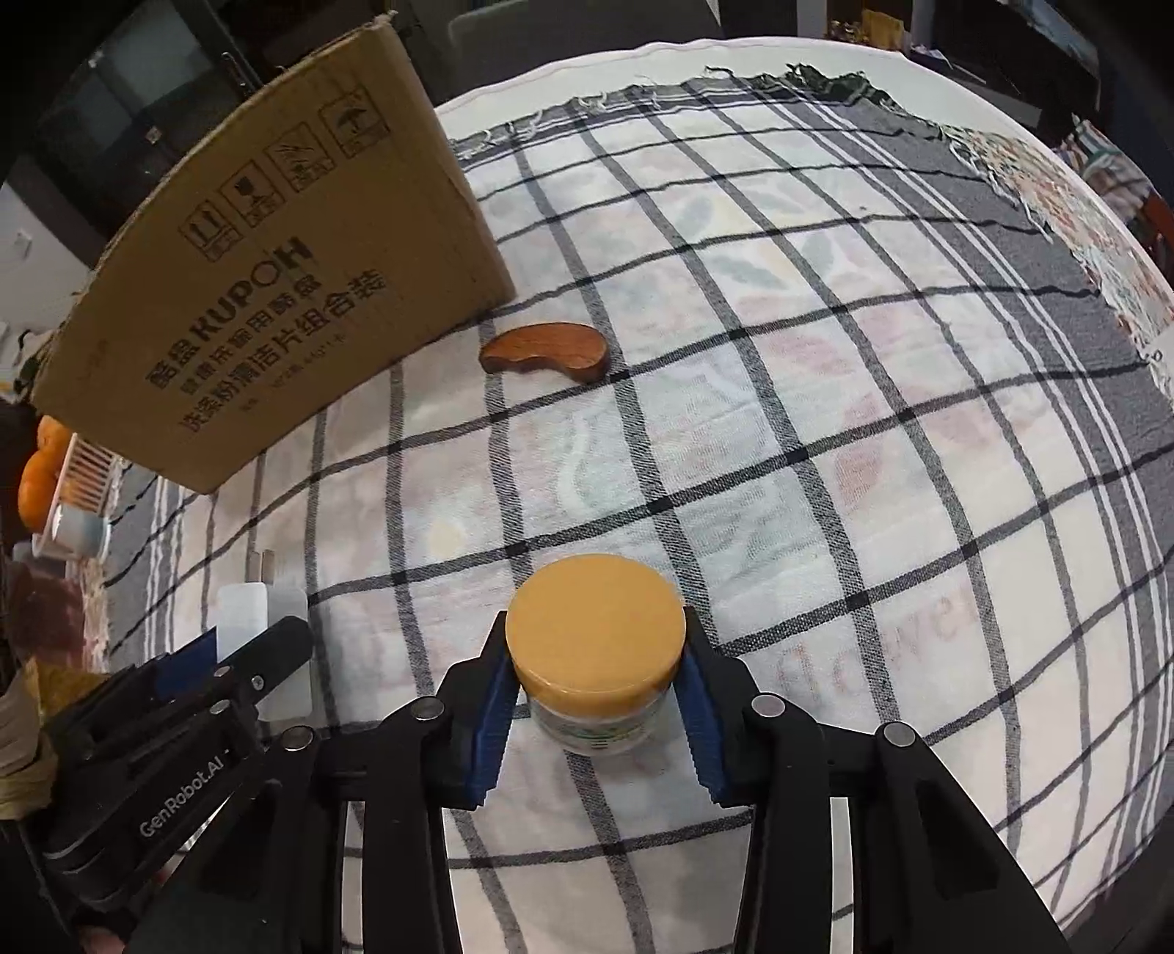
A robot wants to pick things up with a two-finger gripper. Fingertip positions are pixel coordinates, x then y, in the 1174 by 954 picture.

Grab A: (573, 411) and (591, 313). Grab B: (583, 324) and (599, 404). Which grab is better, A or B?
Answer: A

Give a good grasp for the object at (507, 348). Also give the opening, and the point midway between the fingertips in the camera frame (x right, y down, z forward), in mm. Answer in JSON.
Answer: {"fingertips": [[568, 435], [591, 296]], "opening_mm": 71, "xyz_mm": [-5, -60, 178]}

